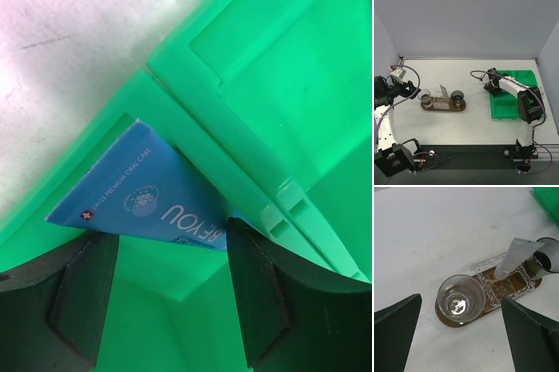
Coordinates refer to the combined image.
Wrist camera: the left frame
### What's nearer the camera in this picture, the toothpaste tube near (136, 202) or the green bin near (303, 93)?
It looks like the toothpaste tube is nearer.

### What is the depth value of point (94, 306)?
The camera is 106 mm from point (94, 306).

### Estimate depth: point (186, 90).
The camera is 101 mm from point (186, 90).

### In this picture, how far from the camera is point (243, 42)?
It's roughly 106 mm from the lens.

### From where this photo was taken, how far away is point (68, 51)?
Estimated at 121 mm.

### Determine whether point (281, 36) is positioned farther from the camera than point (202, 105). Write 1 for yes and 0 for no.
1

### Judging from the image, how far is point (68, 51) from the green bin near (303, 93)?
About 130 mm.

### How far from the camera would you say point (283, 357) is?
Estimated at 75 mm.

